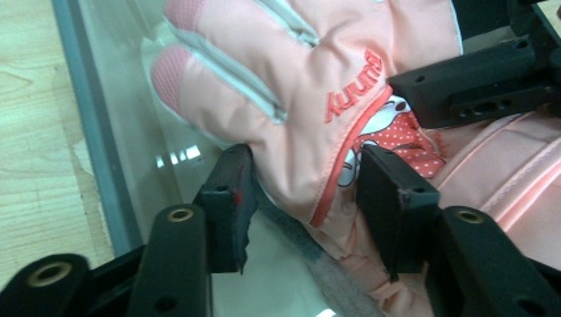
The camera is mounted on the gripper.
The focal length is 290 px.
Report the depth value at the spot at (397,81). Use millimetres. 90
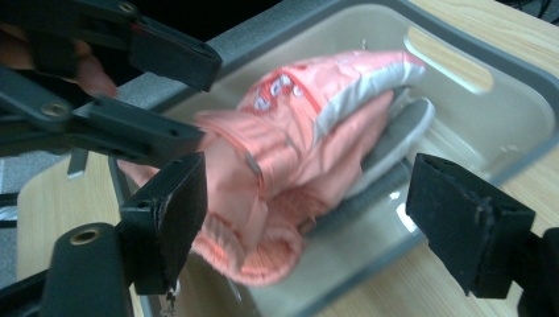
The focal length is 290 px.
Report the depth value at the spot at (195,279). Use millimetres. 240
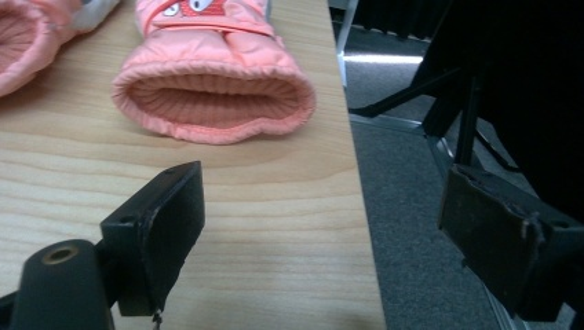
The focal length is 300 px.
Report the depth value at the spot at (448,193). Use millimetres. 90
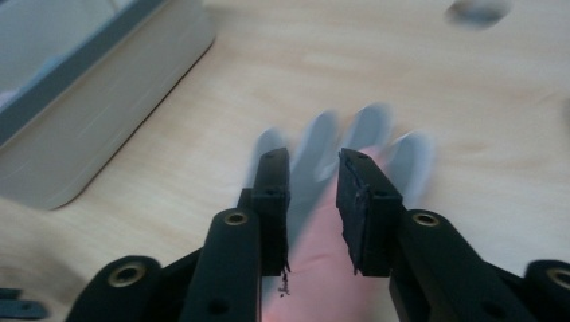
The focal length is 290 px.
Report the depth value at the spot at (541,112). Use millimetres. 214
